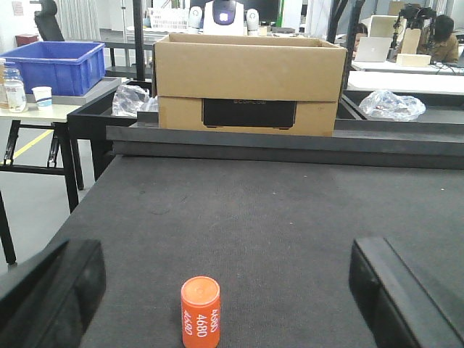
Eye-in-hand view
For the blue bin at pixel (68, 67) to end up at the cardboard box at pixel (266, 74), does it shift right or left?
right
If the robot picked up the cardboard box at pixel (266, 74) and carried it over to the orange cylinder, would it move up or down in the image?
down
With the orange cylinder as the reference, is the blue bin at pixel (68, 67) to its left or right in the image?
left
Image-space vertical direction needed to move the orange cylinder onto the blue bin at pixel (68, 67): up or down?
up
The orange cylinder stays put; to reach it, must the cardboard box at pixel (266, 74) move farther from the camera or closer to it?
closer
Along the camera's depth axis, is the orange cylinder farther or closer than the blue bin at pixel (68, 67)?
closer
